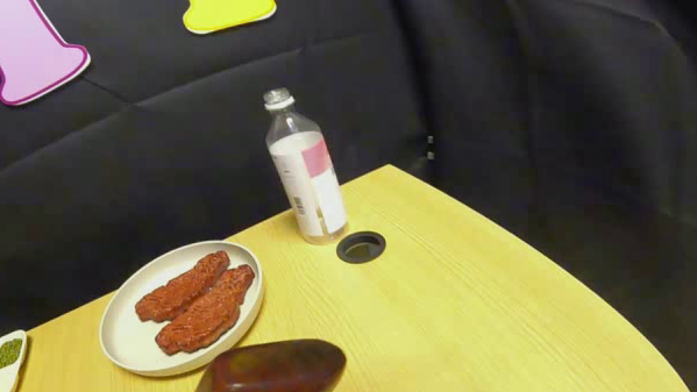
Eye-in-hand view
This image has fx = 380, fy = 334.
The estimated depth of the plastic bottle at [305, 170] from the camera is 37.5 centimetres.
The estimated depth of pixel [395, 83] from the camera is 71.7 centimetres.
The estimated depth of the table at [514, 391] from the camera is 22.0 centimetres.
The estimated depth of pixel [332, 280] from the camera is 36.5 centimetres.
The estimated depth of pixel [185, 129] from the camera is 52.1 centimetres.
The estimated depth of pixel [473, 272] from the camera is 33.7 centimetres.
